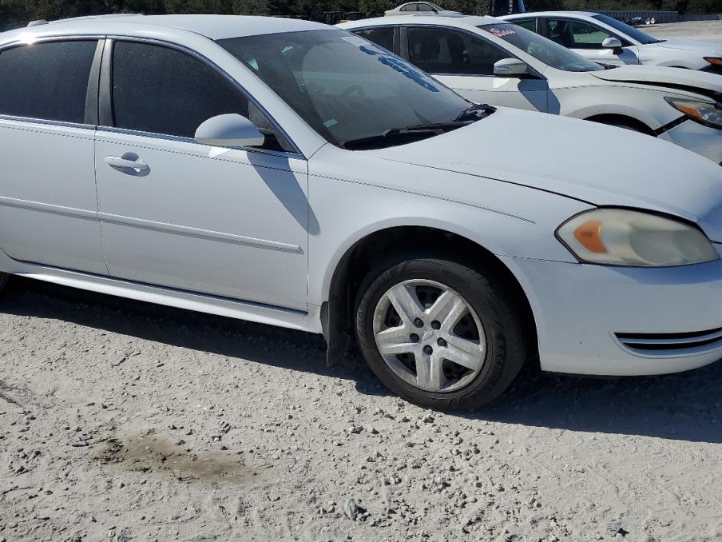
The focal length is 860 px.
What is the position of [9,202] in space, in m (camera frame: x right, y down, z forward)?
(-1.92, -0.37, 4.56)

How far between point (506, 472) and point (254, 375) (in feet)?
4.64

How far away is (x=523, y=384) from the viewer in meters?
4.06

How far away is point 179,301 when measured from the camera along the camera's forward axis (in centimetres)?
426

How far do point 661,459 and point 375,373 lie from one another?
1213 mm

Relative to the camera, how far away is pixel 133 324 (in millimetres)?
4890

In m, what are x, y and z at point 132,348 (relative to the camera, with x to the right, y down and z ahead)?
(-1.22, 0.41, 4.55)

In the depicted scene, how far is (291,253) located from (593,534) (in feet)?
5.59

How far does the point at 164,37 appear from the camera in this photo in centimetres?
422

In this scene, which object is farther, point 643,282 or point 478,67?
point 478,67

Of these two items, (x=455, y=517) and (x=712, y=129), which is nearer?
(x=455, y=517)

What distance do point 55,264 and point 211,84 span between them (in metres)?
1.39

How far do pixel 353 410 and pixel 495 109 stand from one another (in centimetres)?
195

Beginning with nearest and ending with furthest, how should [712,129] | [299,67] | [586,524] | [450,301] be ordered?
[586,524], [450,301], [299,67], [712,129]

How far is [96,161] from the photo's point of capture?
423 cm

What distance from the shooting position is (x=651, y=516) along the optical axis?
303 centimetres

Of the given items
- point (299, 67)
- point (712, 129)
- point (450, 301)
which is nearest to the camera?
point (450, 301)

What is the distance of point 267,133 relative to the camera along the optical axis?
3.86m

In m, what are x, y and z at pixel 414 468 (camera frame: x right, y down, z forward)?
(0.20, 0.76, 3.36)

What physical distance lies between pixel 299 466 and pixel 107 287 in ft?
5.52

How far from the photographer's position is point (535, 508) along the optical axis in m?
3.10

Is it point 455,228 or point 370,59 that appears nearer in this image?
point 455,228

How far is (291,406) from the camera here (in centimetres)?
390
